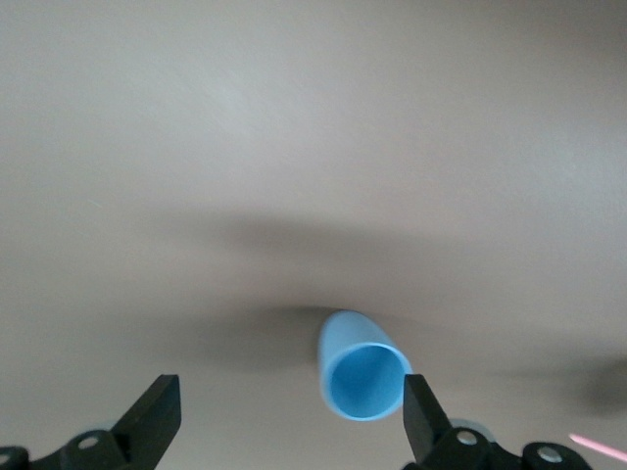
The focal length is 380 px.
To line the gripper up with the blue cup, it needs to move 48 mm to the right.
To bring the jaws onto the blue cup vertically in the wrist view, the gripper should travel 115 mm down.
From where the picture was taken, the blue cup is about 380 mm away.
